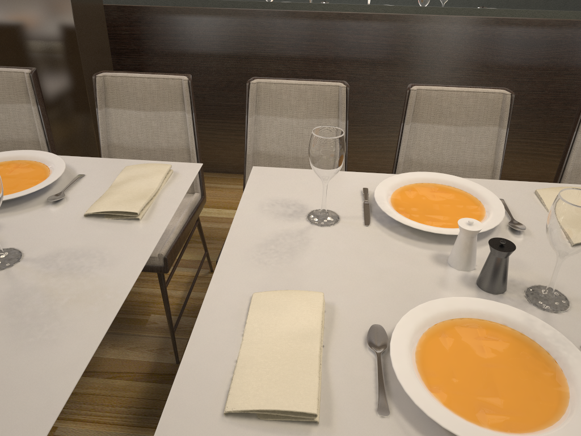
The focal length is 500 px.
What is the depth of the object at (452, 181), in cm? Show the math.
Edge pixels: (374, 192), (504, 214)
True size ≈ 33.7 cm
Apparent size = √((504 − 374)² + (214 − 192)²) = 132 px
Depth = focal length × true size / apparent size = 500 × 33.7 / 132 = 127.7 cm
